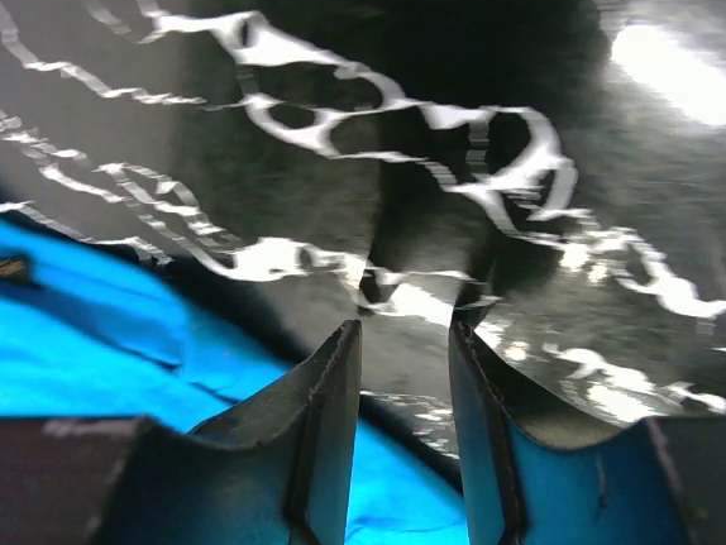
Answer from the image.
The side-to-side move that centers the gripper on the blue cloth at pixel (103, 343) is 10.9 cm to the left.
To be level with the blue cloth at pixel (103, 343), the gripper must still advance 1.3 cm.
